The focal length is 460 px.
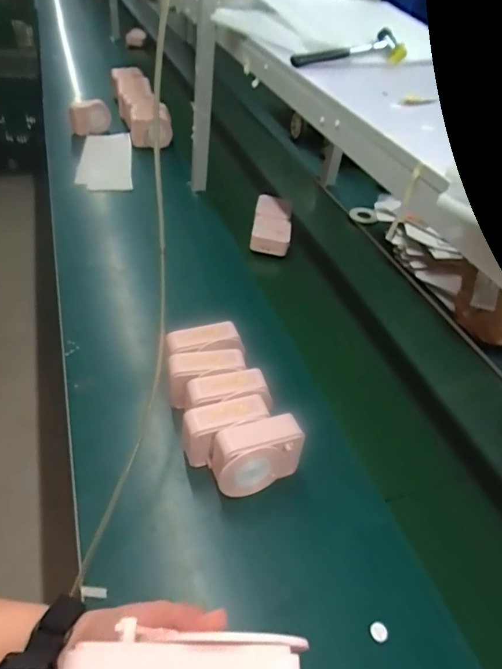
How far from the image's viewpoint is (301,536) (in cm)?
68.0

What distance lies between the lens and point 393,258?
1.19 metres

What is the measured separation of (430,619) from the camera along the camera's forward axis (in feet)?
2.01

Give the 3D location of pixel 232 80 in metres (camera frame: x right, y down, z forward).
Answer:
(-0.045, -0.598, 1.089)

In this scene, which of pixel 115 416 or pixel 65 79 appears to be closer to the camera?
pixel 115 416

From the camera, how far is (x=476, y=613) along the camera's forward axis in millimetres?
620

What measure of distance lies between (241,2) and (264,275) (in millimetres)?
634

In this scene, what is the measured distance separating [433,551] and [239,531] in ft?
0.93

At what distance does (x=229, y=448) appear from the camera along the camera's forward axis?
2.057 ft

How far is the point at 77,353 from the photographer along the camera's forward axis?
86.6 centimetres

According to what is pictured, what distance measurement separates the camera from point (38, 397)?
167.9 cm

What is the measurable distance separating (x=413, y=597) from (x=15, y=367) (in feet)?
5.08

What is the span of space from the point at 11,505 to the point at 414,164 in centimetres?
166.9

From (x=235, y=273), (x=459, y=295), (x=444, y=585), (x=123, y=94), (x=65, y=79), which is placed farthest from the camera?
(x=65, y=79)

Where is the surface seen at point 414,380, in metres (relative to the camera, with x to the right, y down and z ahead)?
(0.413, 0.116, 1.165)

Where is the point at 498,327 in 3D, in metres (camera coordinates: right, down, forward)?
(0.518, -0.015, 0.963)

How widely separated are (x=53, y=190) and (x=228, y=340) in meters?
0.78

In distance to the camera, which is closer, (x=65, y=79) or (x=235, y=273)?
(x=235, y=273)

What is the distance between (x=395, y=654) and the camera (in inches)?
22.39

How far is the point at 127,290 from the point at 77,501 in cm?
47.4

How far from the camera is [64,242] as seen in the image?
1062mm

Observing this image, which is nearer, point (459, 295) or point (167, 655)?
point (167, 655)

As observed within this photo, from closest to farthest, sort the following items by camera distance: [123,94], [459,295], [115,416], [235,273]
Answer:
1. [115,416]
2. [459,295]
3. [235,273]
4. [123,94]
